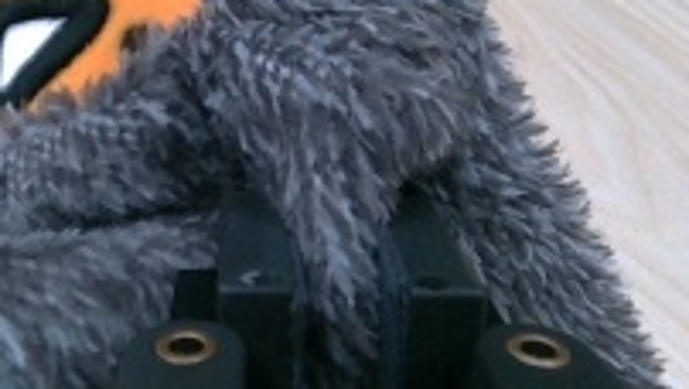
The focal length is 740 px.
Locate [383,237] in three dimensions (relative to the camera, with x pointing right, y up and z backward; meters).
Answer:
(0.004, -0.005, -0.086)

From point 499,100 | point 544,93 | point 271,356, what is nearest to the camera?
point 271,356

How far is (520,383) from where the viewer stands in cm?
6.7

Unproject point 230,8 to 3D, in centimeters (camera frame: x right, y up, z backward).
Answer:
(-1.4, 2.3, -9.0)

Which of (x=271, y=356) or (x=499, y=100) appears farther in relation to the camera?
(x=499, y=100)

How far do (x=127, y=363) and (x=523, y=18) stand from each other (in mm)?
193

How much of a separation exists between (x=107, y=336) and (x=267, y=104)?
0.03 m

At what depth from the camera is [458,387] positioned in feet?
0.25

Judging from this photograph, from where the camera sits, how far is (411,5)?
94 millimetres

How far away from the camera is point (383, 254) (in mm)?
84

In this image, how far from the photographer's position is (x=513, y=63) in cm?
22.0

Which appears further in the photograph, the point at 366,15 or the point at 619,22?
the point at 619,22

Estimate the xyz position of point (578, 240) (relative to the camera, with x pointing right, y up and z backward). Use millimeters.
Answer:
(31, -6, -104)

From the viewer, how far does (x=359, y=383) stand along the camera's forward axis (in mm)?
84

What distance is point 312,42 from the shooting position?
0.09 meters

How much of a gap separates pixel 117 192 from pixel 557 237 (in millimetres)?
58

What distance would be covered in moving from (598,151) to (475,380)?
14.6 centimetres

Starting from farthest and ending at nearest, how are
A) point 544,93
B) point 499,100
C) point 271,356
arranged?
point 544,93
point 499,100
point 271,356

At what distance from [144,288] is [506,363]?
0.142 ft

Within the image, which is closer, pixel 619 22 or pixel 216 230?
pixel 216 230

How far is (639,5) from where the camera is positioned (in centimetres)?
23.7

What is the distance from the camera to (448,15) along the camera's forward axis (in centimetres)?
9.8

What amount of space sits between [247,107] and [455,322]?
35mm
